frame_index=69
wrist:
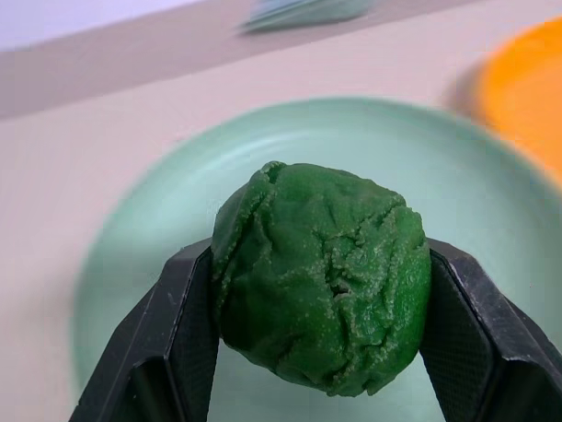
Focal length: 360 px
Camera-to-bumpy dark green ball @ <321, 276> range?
7.0 cm

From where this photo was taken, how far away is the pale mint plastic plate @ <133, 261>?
16.8 cm

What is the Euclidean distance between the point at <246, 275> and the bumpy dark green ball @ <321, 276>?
1.6 cm

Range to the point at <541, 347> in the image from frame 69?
6.1 cm

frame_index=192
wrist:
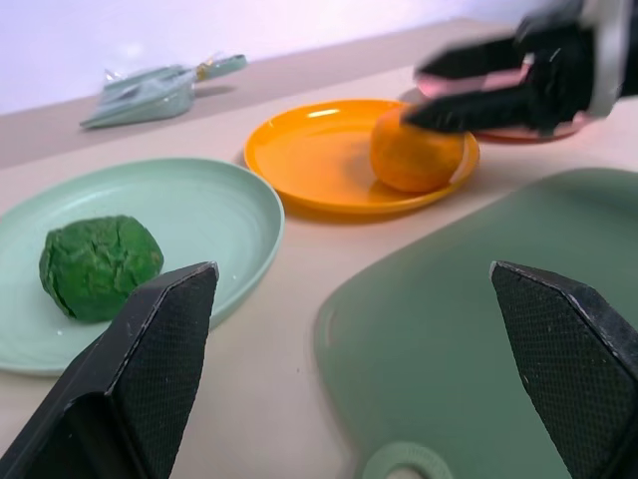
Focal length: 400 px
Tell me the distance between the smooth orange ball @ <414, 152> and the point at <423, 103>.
3.3 cm

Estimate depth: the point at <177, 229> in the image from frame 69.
18.4 cm

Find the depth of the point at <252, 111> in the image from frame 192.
46.6 cm

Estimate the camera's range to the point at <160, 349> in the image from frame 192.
6.9 cm

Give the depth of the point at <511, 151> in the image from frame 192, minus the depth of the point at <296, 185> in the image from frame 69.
27.5 cm

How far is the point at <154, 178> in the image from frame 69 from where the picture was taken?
19.6 cm

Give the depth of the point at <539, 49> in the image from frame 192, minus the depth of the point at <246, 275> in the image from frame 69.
14.7 cm

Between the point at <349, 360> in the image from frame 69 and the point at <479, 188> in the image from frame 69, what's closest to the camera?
the point at <349, 360> in the image from frame 69

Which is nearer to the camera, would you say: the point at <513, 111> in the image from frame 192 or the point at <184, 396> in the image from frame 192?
the point at <184, 396> in the image from frame 192

